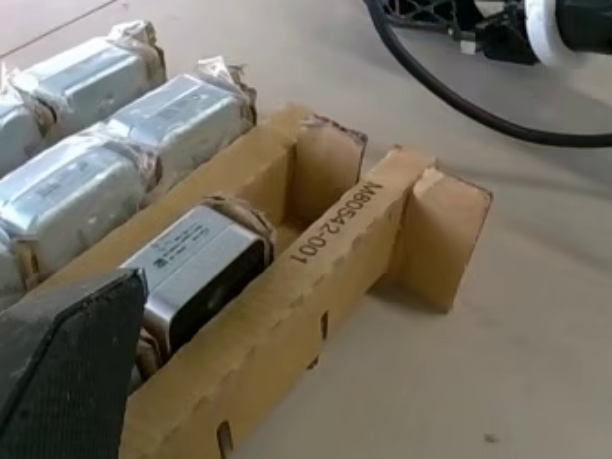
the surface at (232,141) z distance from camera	9.7 in.
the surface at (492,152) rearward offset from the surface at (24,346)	8.8 in.
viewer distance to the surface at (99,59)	9.9 in.
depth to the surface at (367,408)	8.0 in.
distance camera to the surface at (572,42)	11.6 in.
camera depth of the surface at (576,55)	12.0 in.
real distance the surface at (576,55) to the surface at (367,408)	7.5 in.
